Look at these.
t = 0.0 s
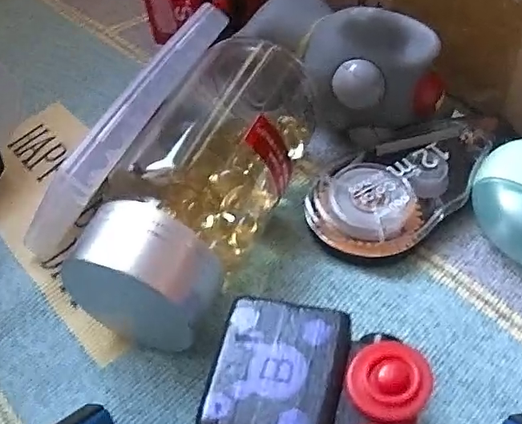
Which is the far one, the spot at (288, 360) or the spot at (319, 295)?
the spot at (319, 295)
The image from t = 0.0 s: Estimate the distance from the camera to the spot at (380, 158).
~8 inches
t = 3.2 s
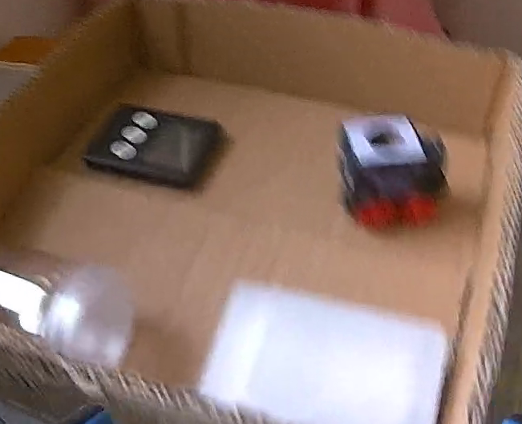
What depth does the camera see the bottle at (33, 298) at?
~8 inches
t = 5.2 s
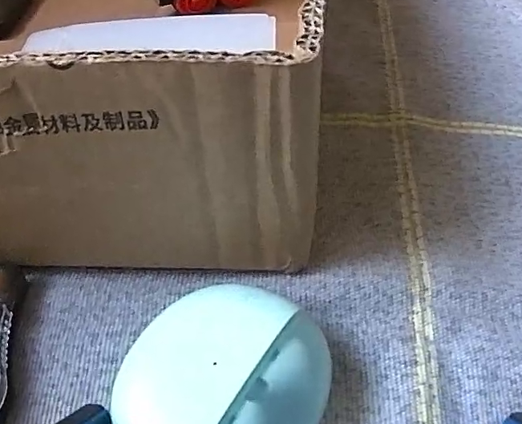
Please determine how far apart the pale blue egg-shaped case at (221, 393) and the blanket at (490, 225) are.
~5 inches
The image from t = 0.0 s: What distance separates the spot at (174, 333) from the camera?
~6 inches
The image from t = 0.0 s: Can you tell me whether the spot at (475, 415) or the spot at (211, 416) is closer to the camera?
the spot at (211, 416)
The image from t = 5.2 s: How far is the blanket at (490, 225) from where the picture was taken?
~8 inches
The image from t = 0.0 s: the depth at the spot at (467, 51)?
~8 inches
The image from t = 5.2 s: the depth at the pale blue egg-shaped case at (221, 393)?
~5 inches
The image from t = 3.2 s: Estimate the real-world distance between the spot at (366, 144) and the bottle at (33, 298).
~6 inches
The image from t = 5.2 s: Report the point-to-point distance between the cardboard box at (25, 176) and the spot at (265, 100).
~3 inches
